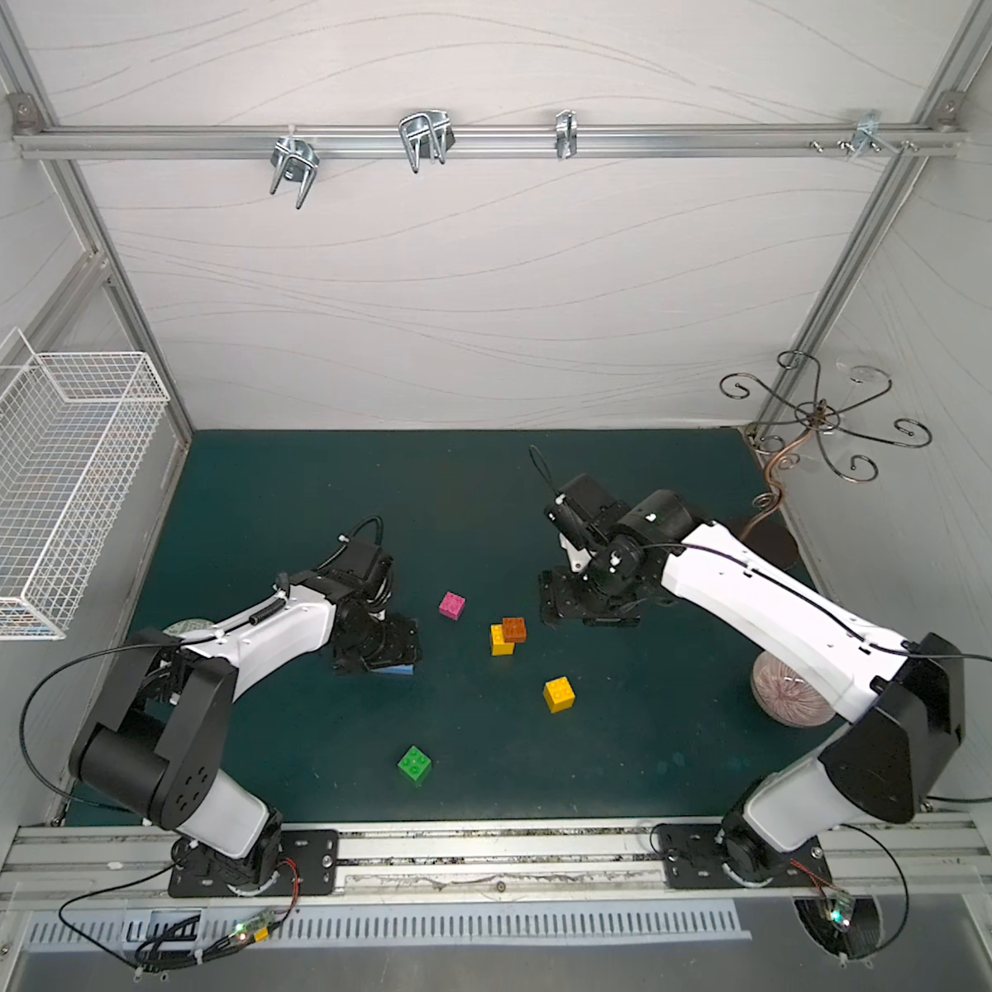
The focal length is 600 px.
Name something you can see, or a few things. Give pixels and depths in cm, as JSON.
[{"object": "yellow lego brick", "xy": [559, 693], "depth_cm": 85.6}, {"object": "green 2x2 lego brick", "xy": [414, 765], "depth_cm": 79.3}, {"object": "aluminium base rail", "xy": [889, 858], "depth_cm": 68.8}, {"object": "white slotted cable duct", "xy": [297, 923], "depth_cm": 71.3}, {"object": "pink 2x2 lego brick", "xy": [452, 605], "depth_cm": 96.2}, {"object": "metal ornament stand dark base", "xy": [798, 374], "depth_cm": 114.0}]
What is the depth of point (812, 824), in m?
0.573
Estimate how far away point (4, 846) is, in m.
0.757
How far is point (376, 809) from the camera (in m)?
0.790
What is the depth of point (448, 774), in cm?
81.8
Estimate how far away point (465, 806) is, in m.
0.794
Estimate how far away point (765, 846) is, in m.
0.643
